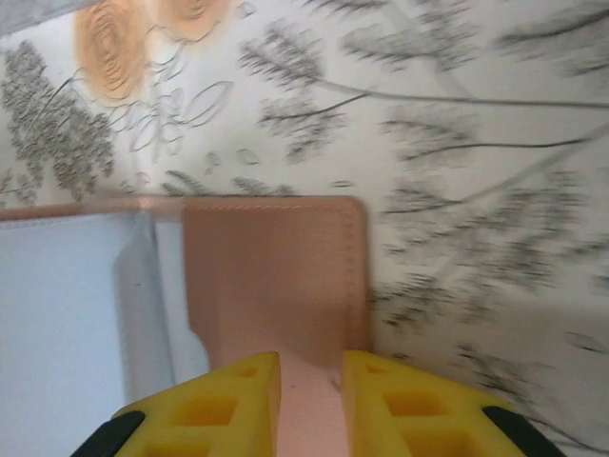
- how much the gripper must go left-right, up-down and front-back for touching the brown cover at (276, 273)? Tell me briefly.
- Estimate: 0.01 metres left, 0.02 metres up and 0.02 metres forward.
